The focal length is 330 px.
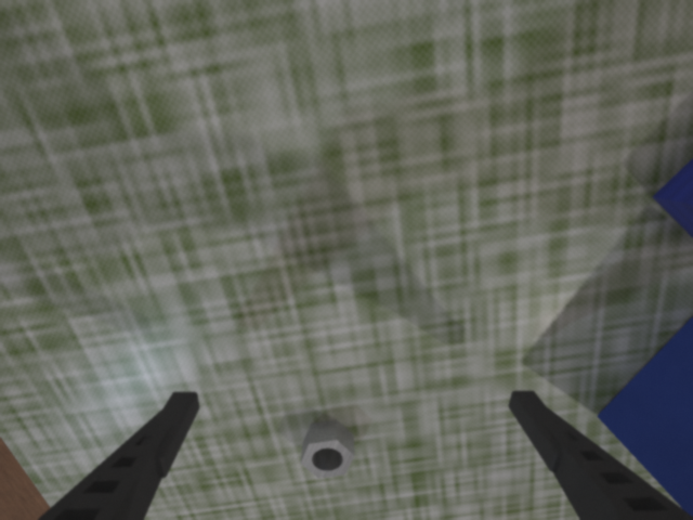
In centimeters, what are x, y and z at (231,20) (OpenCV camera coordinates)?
(-3.1, -6.5, 9.0)

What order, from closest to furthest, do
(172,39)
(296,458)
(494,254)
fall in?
(172,39), (494,254), (296,458)

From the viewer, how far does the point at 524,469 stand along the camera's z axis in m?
0.151

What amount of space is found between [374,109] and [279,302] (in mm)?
71

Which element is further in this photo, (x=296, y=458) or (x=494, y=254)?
(x=296, y=458)

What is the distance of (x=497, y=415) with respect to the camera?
140 mm

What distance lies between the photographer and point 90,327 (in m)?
0.121

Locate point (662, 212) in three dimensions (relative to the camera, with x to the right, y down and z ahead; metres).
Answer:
(0.106, -0.016, 0.111)

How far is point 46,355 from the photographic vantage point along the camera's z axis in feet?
0.411

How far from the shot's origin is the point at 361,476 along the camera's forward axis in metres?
0.150

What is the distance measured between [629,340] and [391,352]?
0.093 meters

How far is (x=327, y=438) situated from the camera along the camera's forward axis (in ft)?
0.428

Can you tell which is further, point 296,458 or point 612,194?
point 296,458

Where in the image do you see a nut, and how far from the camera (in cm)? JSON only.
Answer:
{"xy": [327, 457], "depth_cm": 14.0}

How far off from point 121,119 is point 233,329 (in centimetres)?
7.6

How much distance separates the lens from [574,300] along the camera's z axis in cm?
12.2

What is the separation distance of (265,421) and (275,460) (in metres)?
0.022

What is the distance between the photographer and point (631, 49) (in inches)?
3.71
